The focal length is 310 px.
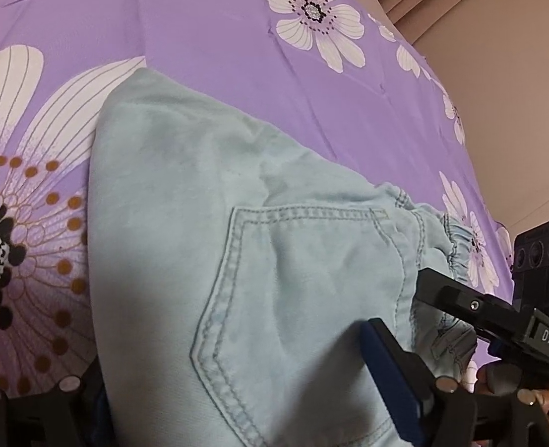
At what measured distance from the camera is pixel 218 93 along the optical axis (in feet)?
0.645

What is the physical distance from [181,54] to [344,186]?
0.513 ft

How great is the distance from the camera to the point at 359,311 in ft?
0.393

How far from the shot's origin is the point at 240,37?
266 millimetres

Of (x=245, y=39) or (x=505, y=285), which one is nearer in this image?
(x=245, y=39)

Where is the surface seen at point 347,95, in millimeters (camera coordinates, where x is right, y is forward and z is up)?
(95, 365, 167)

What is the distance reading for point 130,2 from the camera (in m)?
0.193

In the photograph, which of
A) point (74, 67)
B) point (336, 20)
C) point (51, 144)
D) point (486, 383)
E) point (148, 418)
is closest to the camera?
point (148, 418)

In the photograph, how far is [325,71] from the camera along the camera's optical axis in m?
0.361

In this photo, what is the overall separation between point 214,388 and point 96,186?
82mm

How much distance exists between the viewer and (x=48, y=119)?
0.362ft

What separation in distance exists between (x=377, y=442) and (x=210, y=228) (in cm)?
11.7

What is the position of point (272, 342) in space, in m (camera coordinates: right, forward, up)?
(-0.001, 0.099, -0.041)

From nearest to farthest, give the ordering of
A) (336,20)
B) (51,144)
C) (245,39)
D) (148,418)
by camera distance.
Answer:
(148,418), (51,144), (245,39), (336,20)

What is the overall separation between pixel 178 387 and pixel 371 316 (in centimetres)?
8.4

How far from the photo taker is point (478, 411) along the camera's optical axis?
6.1 cm

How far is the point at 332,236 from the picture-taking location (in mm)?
127

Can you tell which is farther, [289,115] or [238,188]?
[289,115]

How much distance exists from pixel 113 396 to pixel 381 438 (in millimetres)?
113

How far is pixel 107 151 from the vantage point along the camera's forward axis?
10.4 centimetres

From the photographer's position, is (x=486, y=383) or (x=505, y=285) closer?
(x=486, y=383)

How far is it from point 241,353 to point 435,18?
5.945ft

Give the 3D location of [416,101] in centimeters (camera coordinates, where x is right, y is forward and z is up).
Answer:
(29.1, 54.5, 25.3)
